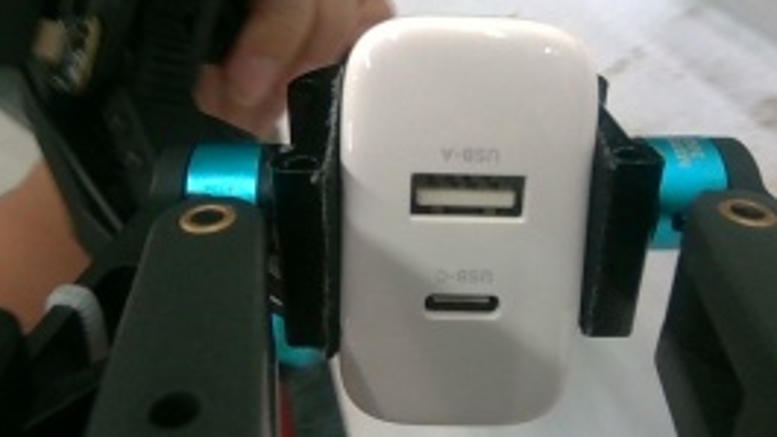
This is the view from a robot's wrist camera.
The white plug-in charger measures 3.5 cm across.
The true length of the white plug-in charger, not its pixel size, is 6.1 cm.
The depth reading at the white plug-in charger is 8.9 cm.
